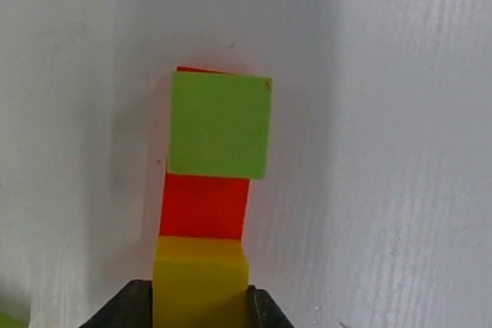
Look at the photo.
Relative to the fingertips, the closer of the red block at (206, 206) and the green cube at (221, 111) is the red block.
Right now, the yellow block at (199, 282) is one centimetre from the gripper tips.
